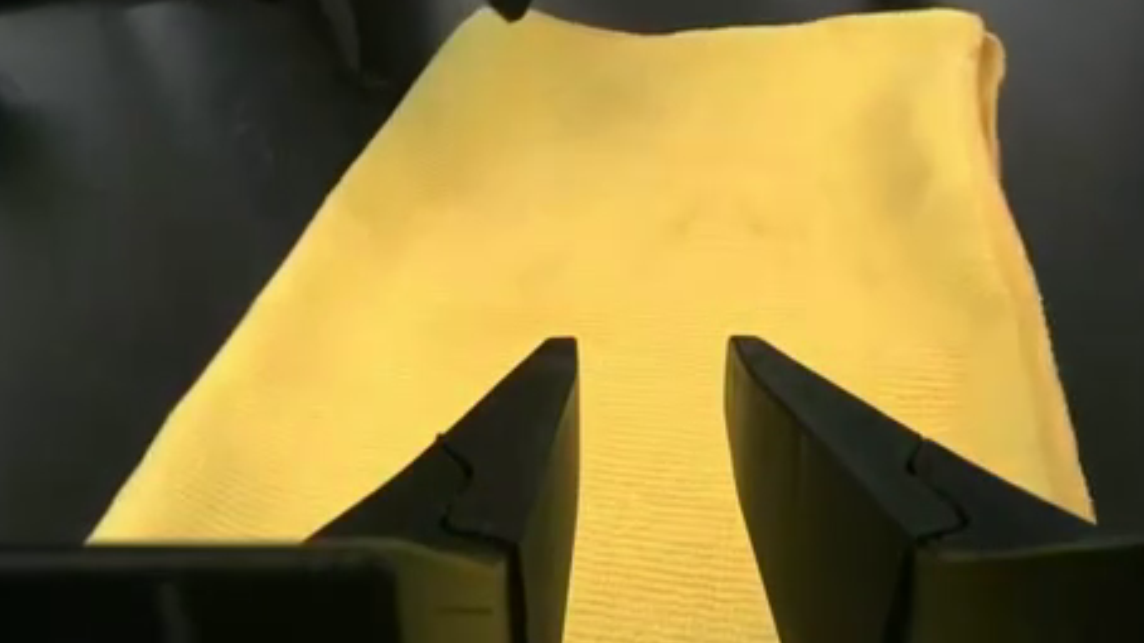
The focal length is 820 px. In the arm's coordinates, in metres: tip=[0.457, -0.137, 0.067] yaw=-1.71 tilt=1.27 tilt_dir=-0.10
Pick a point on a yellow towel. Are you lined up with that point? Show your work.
Yellow towel: pixel (651, 195)
Where the gripper would land if it went straight down: (680, 626)
Gap right in the picture: about 0.003 m
Gap up in the picture: about 0.125 m
Picture right, in the arm's axes = (cos(yaw), sin(yaw)) = (cos(-1.71), sin(-1.71)) = (-0.139, -0.990)
Picture up, in the arm's axes = (-sin(yaw), cos(yaw)) = (0.990, -0.139)
Move = gap right * picture right + gap up * picture up = 0.003 * (-0.139, -0.990) + 0.125 * (0.990, -0.139) = (0.123, -0.020) m
New position = tip + move = (0.457, -0.137) + (0.123, -0.020) = (0.580, -0.157) m
Length of the move = sqrt(0.123^2 + (-0.020)^2) = 0.125 m
Lined up (within 0.02 m)? 0.125 >= 0.02, so no
